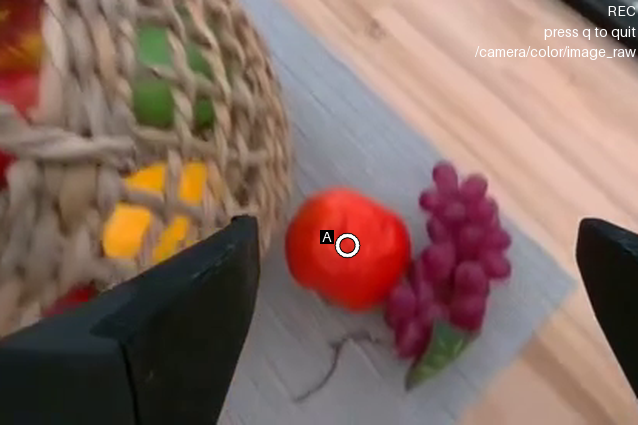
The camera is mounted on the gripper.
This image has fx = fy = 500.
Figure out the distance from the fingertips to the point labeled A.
roughly 176 millimetres
